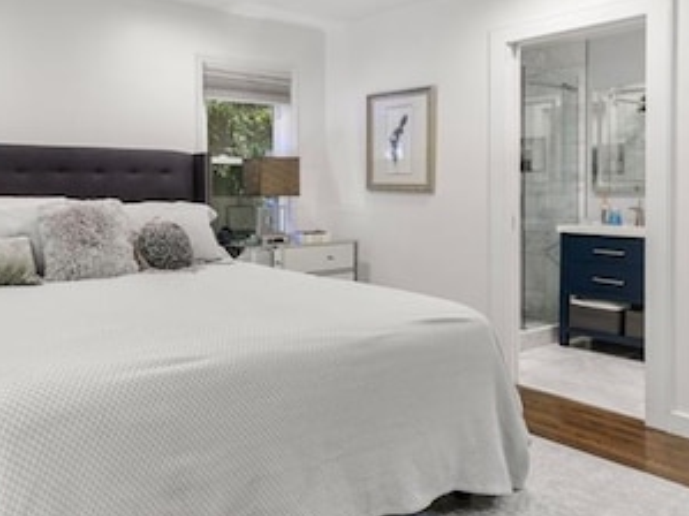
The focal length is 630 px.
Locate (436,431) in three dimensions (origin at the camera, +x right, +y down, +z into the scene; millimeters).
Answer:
(284, 590, 2401)

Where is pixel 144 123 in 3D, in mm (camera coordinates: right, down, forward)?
(-1334, -899, 3961)

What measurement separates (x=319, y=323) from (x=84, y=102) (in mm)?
2437

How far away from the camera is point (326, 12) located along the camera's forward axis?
473 centimetres

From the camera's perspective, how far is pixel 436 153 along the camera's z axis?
180 inches

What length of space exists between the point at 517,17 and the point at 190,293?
281 cm

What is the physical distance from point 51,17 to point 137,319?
7.94ft

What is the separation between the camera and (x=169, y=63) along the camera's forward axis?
4080 mm

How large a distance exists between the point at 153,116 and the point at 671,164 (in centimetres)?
292

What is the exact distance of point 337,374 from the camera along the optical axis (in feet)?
6.70

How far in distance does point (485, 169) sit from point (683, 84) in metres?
1.14

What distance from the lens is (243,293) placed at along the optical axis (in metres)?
2.62

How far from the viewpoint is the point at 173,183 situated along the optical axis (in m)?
3.99

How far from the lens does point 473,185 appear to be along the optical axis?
440cm

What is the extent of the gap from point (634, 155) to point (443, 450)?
3930 mm

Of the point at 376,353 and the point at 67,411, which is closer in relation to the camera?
the point at 67,411

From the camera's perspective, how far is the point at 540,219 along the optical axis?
5658 millimetres

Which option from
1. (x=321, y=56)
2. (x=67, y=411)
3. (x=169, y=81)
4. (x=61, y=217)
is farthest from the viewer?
(x=321, y=56)

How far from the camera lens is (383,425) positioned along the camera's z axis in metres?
2.21

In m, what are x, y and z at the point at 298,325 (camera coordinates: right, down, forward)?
(-0.17, 0.22, 2.10)

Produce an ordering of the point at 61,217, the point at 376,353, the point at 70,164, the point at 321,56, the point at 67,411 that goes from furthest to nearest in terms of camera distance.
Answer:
1. the point at 321,56
2. the point at 70,164
3. the point at 61,217
4. the point at 376,353
5. the point at 67,411

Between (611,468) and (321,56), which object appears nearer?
(611,468)
